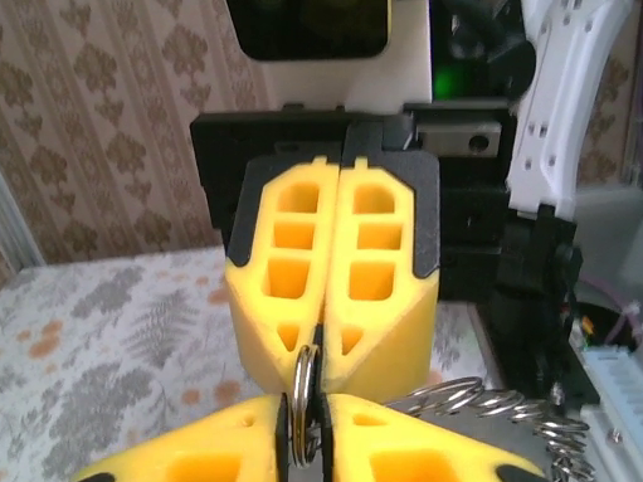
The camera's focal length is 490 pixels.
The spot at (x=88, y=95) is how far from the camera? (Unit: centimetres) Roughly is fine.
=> Maybe 72 centimetres.
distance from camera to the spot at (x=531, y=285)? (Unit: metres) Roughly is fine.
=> The depth is 0.42 metres.
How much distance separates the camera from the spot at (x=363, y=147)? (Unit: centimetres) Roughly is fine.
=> 14 centimetres or so.
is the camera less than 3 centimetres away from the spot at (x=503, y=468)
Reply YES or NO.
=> NO.
